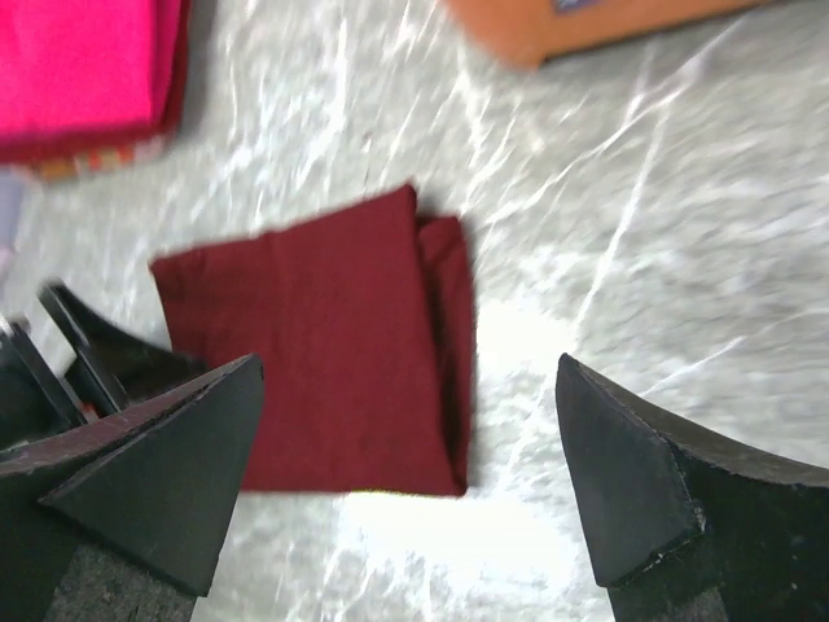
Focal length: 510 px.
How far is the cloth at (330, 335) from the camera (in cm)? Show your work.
True size ≈ 20.4 cm
Endpoints: (298, 224), (376, 489)
Size in the image = √((376 − 298)² + (489 − 224)²) = 276 px
Depth = focal length × true size / size in the image = 510 × 20.4 / 276 = 37.7 cm
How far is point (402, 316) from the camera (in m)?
0.344
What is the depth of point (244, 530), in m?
0.393
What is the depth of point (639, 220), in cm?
30.9
